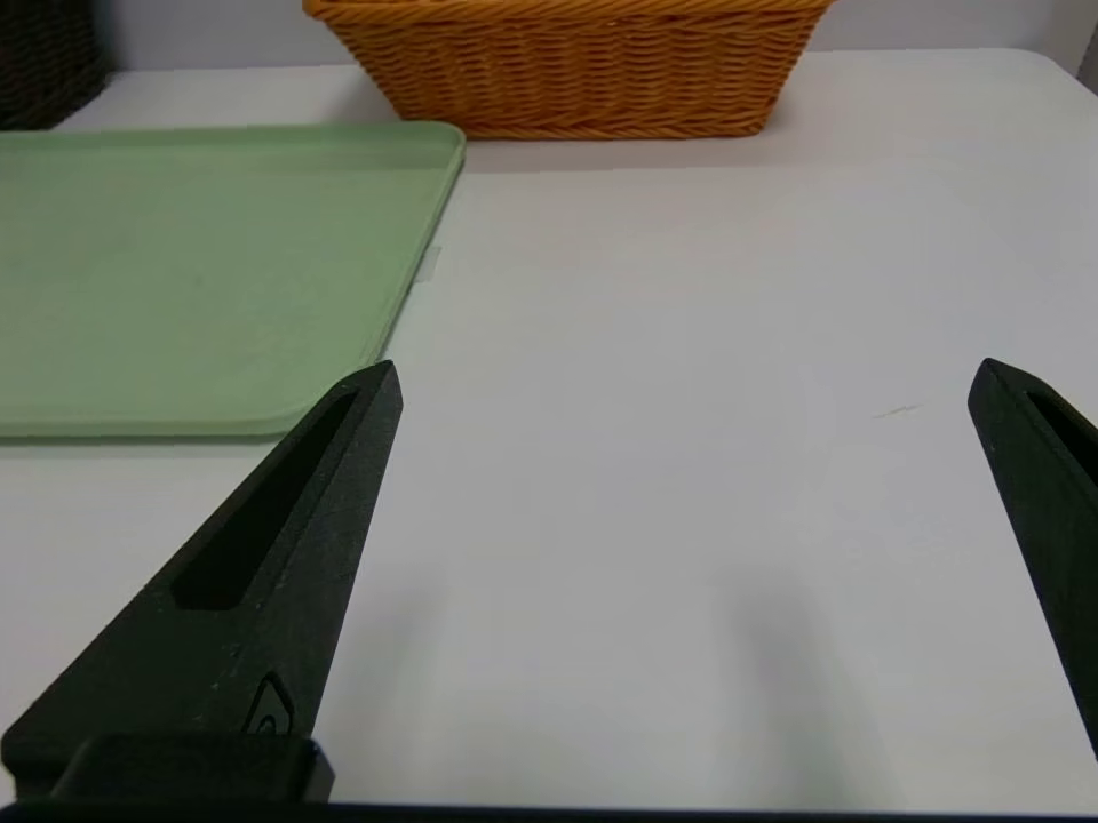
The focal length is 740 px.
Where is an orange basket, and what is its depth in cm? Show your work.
Pixel: (528, 70)
Edges: (365, 69), (790, 69)
Apparent span = 790 - 365 = 425 px
Real span: about 24.0 cm
Depth = focal length * real span / apparent span = 740 * 24.0 / 425 = 41.8 cm
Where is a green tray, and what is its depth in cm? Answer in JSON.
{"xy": [148, 278], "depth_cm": 34.3}
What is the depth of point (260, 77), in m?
0.553
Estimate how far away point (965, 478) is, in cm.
23.9
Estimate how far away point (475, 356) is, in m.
0.295
